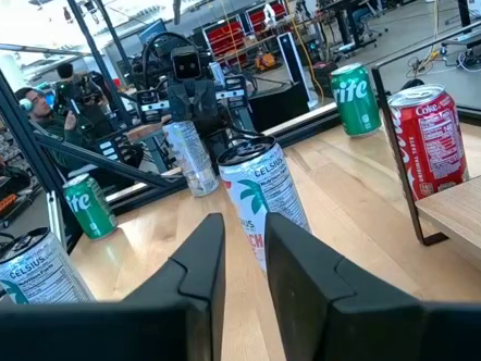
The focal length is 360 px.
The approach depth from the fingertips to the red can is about 244 mm.
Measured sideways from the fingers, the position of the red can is 191 mm to the right.
